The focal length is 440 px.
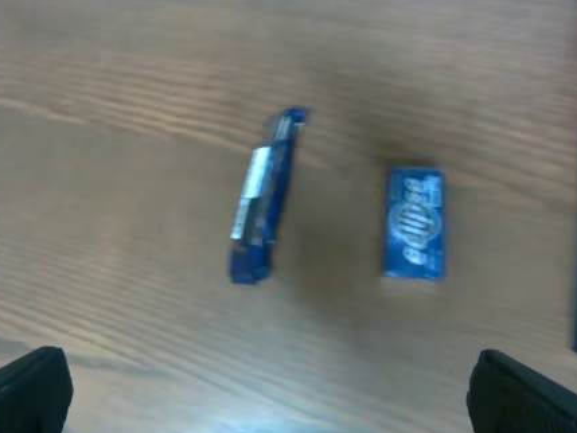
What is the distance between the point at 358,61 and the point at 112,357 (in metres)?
0.315

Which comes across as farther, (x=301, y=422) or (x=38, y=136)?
(x=38, y=136)

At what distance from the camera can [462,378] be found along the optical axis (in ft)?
0.977

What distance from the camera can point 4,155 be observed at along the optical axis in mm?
380

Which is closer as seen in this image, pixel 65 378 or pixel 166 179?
pixel 65 378

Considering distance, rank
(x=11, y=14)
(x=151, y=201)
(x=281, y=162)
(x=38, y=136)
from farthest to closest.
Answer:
(x=11, y=14) > (x=38, y=136) > (x=151, y=201) > (x=281, y=162)

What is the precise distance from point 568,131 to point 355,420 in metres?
0.272

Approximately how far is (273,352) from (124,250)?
14.3 cm

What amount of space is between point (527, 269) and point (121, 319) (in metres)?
0.300

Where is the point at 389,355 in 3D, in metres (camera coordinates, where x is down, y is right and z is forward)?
(0.096, 0.069, 0.305)

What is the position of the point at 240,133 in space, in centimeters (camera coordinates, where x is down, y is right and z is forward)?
(-7.0, -4.2, 36.9)

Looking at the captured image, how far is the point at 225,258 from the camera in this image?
335 mm

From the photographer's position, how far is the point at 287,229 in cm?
33.9

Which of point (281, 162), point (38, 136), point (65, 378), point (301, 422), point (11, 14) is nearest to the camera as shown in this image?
point (65, 378)

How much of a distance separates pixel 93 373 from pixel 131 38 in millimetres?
304

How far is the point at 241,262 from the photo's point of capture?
12.26 inches

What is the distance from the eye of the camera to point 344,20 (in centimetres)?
39.9

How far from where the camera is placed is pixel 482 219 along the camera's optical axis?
0.331 meters

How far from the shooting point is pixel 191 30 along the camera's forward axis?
1.341ft

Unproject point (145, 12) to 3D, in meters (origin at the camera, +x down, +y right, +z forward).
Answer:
(-0.200, -0.140, 0.420)

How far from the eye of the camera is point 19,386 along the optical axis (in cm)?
7.5

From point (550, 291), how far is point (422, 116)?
161 mm

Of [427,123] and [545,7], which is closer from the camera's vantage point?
[427,123]
